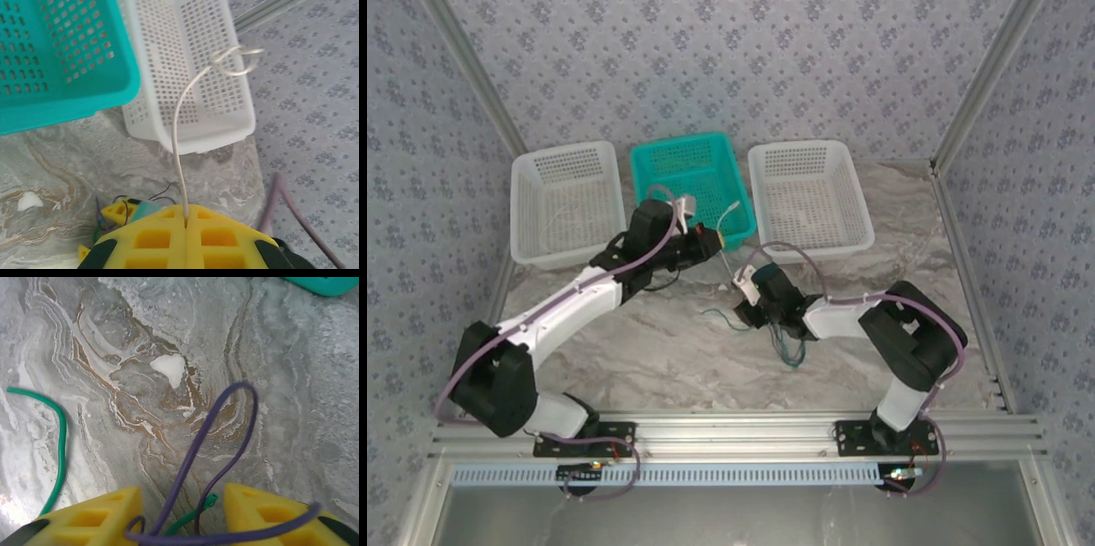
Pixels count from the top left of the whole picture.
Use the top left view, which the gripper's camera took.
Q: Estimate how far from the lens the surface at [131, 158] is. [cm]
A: 32.1 centimetres
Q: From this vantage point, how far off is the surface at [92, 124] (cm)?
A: 28.7 centimetres
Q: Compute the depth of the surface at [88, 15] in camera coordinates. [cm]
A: 22.3 centimetres
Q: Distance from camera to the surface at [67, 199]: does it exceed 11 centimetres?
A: Yes
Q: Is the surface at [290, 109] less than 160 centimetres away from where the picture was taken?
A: Yes
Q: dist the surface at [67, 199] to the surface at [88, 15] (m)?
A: 0.199 metres
